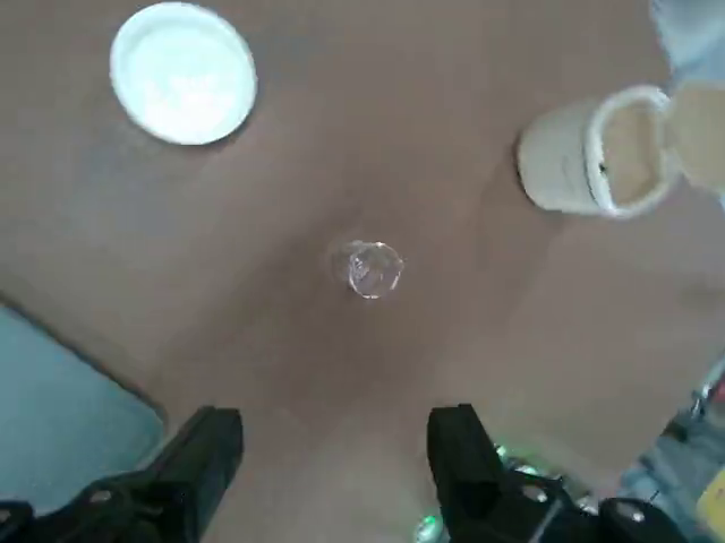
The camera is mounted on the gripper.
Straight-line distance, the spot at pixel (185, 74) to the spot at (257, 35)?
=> Roughly 9.2cm in a straight line.
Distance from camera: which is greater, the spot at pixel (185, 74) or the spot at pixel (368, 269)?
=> The spot at pixel (368, 269) sits farther back.
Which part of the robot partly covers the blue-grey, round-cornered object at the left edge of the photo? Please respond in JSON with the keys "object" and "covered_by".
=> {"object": "blue-grey round-cornered object", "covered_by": "left black gripper finger"}
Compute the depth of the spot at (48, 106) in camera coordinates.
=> It's 39.4cm away.
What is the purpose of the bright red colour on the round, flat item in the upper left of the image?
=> The round item in the upper left is white, not bright red.
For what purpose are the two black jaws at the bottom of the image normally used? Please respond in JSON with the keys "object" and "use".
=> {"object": "black gripper jaws", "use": "grasping and holding objects"}
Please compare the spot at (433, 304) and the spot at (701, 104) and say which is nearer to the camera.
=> Looks like the spot at (701, 104).
